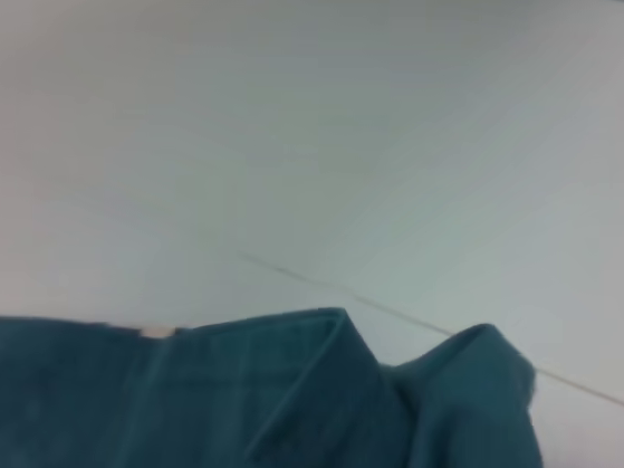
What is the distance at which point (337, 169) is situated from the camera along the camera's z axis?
1.538 ft

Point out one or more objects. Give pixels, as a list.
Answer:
- lifted peak [474,409]

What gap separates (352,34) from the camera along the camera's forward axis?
65.6 cm

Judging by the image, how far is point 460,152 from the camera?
0.492m

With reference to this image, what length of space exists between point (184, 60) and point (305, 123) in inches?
5.80

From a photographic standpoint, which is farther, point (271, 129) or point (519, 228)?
point (271, 129)

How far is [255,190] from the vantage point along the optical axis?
44.6 cm

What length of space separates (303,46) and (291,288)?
32.9 centimetres

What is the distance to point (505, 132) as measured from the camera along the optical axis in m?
0.516

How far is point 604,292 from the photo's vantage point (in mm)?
379

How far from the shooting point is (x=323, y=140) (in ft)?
1.640

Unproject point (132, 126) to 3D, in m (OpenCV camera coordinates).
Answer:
(-0.133, -0.079, 0.506)

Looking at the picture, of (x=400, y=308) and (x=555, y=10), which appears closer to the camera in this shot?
(x=400, y=308)

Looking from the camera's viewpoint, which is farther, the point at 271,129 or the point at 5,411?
the point at 271,129

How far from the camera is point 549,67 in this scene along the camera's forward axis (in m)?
0.611

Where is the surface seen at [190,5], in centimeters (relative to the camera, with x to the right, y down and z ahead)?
(-12.5, -23.5, 70.0)

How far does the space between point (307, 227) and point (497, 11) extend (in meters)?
0.426

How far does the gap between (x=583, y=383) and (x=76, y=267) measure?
27.2 centimetres
